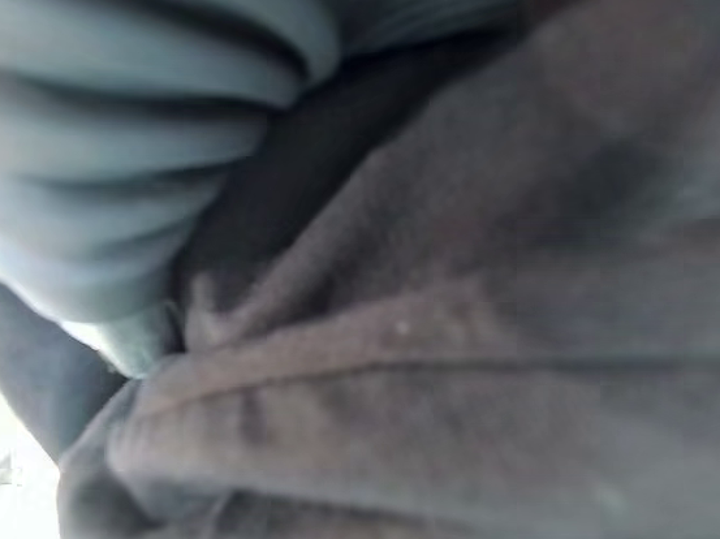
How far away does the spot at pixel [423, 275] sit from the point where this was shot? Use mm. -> 71 mm
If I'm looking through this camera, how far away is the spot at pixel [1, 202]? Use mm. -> 52 mm
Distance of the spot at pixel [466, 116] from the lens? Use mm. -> 64 mm
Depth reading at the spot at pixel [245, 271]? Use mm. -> 75 mm
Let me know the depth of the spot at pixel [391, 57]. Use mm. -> 66 mm
